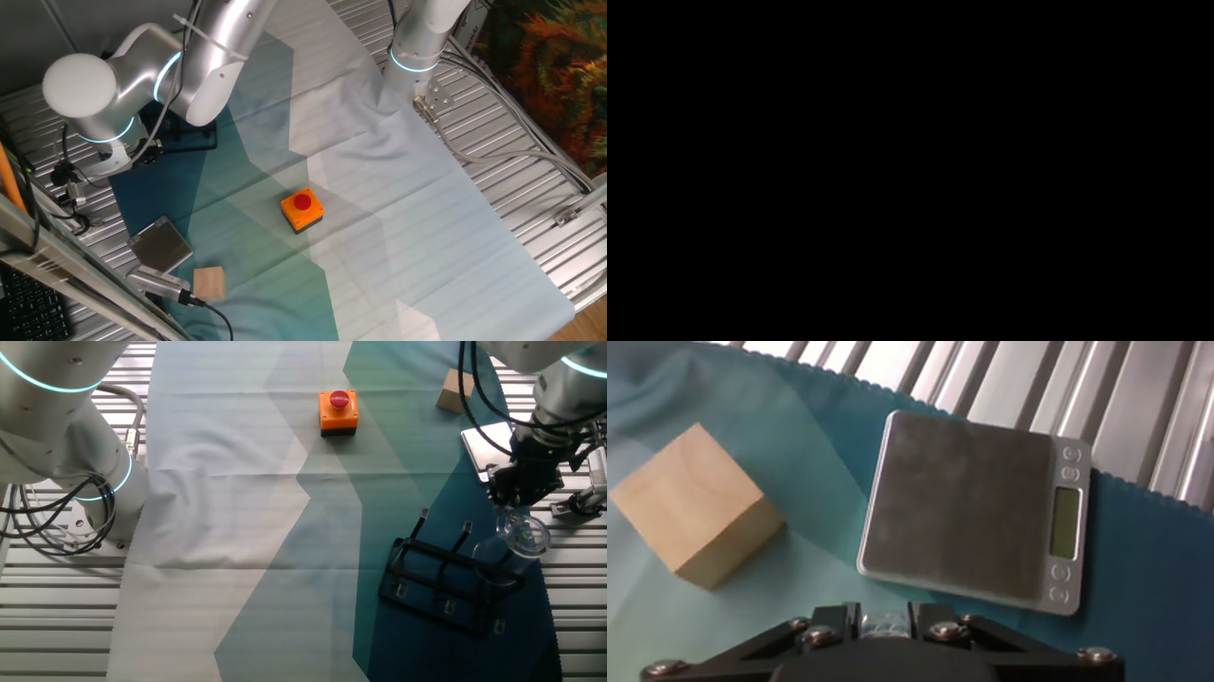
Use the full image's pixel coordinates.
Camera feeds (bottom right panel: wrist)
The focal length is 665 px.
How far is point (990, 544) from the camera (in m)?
0.379
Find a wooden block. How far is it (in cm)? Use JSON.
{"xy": [696, 524], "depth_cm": 34.5}
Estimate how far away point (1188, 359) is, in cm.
43.8
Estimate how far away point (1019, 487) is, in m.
0.391
